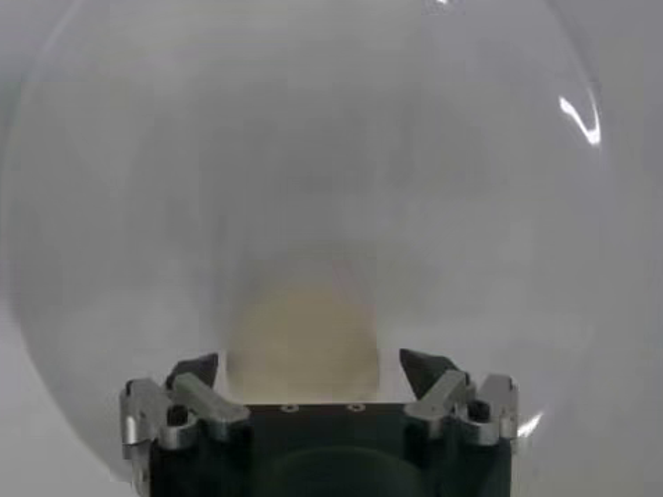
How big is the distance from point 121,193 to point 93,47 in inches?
2.43

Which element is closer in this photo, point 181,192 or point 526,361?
point 181,192

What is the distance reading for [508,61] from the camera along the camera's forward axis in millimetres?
248

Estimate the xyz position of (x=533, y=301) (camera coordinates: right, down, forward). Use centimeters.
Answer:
(11.5, 3.1, 27.3)

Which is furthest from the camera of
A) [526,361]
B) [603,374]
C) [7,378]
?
[603,374]

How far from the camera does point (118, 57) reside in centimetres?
19.0

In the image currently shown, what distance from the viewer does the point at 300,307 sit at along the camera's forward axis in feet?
0.789

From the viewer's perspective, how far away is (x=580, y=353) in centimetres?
29.4

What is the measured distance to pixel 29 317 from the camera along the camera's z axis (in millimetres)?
186

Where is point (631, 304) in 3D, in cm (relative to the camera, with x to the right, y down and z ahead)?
(19.4, 3.7, 31.3)

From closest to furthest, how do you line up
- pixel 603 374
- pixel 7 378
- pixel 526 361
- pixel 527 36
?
pixel 7 378 < pixel 527 36 < pixel 526 361 < pixel 603 374

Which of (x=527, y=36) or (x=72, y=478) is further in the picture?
(x=527, y=36)

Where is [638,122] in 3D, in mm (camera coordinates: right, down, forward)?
(192, -79, 306)

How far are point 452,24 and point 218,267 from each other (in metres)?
0.170

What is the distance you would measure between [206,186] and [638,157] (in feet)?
0.891

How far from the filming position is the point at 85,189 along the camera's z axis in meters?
0.193

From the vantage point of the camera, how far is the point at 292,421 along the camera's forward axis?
15.4 centimetres

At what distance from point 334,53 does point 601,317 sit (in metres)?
0.228

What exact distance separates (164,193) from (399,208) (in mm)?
123

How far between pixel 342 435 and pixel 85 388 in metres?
0.133

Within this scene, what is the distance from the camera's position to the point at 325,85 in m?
0.234

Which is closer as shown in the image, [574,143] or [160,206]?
[160,206]

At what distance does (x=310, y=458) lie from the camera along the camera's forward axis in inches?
5.31
